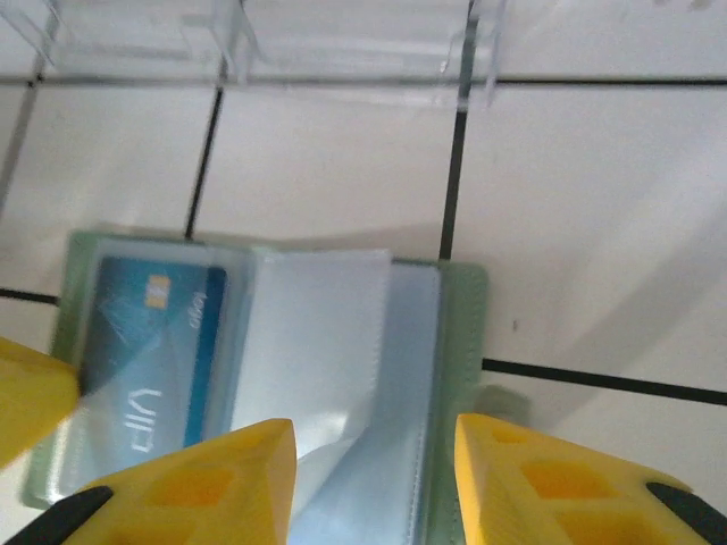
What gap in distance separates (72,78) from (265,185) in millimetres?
117

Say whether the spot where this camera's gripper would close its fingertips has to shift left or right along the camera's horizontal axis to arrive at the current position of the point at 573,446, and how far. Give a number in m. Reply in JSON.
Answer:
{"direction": "right", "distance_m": 0.033}

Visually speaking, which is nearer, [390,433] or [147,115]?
[390,433]

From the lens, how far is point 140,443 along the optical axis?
0.495ft

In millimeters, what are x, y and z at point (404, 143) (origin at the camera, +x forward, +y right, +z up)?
(163, 15, 49)

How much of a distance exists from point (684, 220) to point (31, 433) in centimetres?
21.5

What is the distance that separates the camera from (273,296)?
5.91 inches

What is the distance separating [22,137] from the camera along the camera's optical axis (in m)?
0.204

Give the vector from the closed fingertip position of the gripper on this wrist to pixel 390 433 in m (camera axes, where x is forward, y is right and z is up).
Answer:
(0.040, 0.006, -0.012)

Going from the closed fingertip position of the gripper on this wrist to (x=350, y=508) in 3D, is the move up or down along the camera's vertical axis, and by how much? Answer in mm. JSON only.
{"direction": "down", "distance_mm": 33}

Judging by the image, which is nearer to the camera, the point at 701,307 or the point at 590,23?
the point at 701,307

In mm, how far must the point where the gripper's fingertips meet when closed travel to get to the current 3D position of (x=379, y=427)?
42

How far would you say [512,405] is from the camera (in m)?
0.137

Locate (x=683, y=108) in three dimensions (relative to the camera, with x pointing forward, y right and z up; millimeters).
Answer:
(144, 104, 55)

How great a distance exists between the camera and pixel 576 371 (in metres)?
0.135

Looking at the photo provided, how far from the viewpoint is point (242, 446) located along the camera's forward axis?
7.8 cm

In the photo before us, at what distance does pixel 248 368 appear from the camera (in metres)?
0.147

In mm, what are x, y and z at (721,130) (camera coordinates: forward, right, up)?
(140, 113, 46)

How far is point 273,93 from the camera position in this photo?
17.9cm

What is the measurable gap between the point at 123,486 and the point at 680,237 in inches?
6.18

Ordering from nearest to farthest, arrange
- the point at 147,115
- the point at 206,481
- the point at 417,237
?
the point at 206,481 < the point at 417,237 < the point at 147,115

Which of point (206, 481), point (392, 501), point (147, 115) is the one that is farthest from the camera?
point (147, 115)

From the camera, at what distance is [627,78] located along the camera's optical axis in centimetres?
15.0

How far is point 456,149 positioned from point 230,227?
8.9cm

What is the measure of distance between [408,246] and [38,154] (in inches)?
6.86

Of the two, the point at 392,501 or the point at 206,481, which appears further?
the point at 392,501
